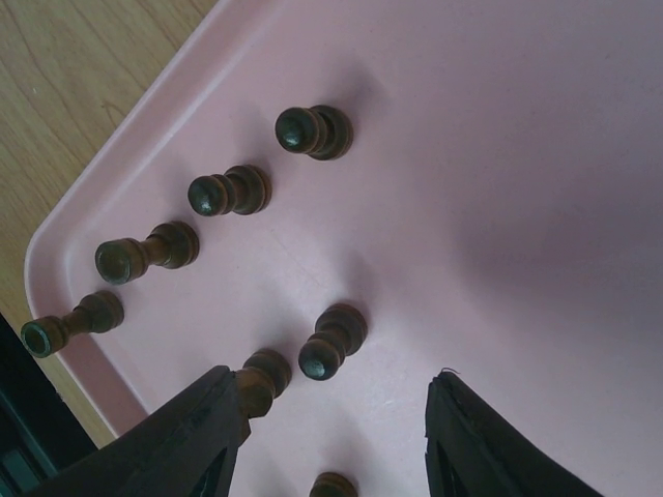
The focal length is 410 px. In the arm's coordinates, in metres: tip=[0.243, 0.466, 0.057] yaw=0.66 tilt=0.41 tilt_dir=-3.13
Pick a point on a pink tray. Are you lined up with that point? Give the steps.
Pink tray: at (487, 216)
Where the gripper would land: (371, 337)
Error right in the picture ~ 0.031 m
Error up in the picture ~ 0.038 m
Picture right, in the arm's axes = (cos(yaw), sin(yaw)) = (cos(0.66), sin(0.66)) = (0.790, 0.613)
Picture up, in the arm's axes = (-sin(yaw), cos(yaw)) = (-0.613, 0.790)
Move = error right * picture right + error up * picture up = 0.031 * (0.790, 0.613) + 0.038 * (-0.613, 0.790) = (0.001, 0.049) m
Target = tip + move = (0.243, 0.466) + (0.001, 0.049) = (0.244, 0.515) m
Distance to move = sqrt(0.001**2 + 0.049**2) = 0.049 m
Lined up (within 0.02 m)? 0.049 >= 0.02, so no
